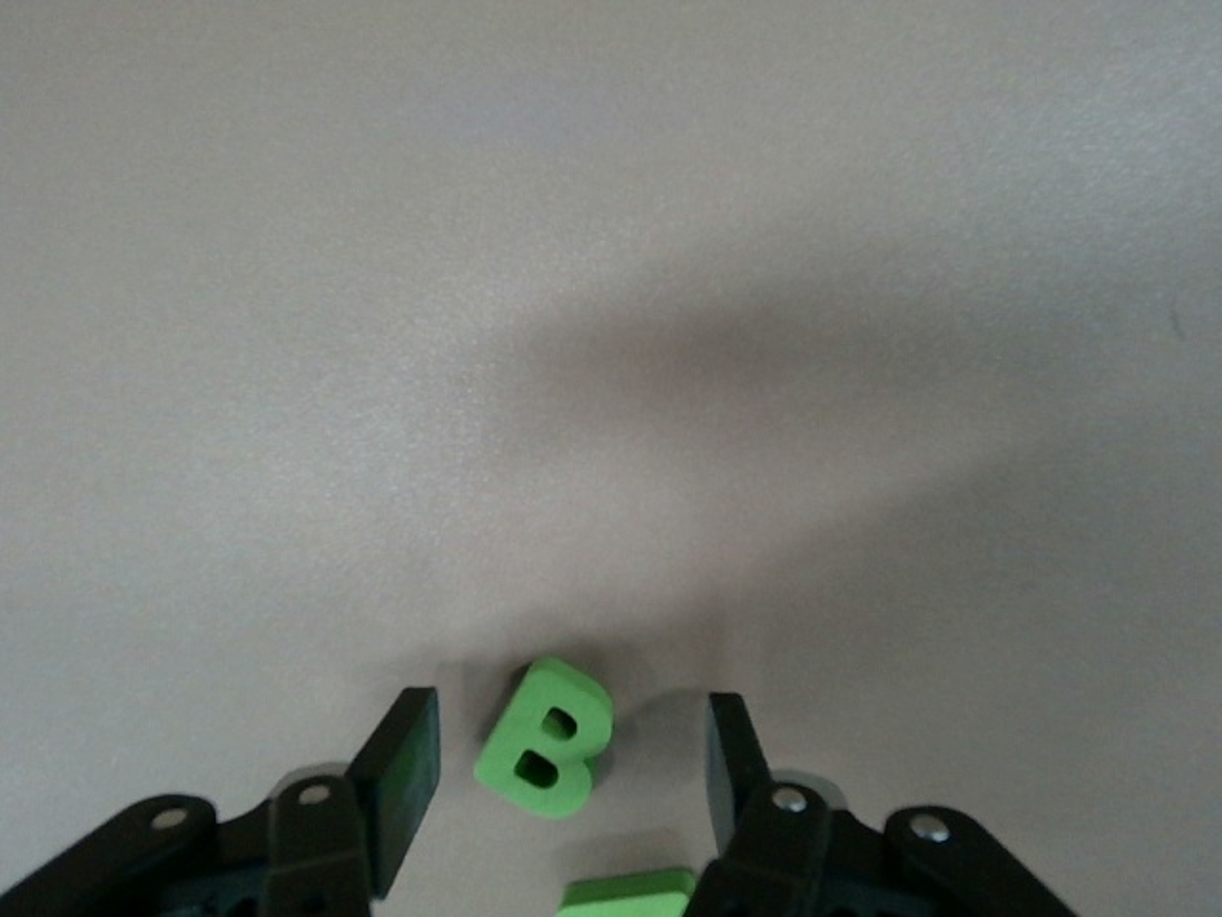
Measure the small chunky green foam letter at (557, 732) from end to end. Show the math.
Real size ~ 3.2 cm
Edges: (517, 803), (589, 679)
Apparent size = sqrt((589 - 517)**2 + (803 - 679)**2) = 143 px
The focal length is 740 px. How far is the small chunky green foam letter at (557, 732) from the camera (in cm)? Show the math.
Depth = focal length * real size / apparent size = 740 * 3.2 / 143 = 16.6 cm
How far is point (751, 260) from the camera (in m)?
0.152
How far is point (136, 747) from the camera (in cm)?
17.7
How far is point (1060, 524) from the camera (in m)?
0.153
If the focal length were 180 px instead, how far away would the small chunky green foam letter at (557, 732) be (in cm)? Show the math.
Depth = focal length * real size / apparent size = 180 * 3.2 / 143 = 4.0 cm
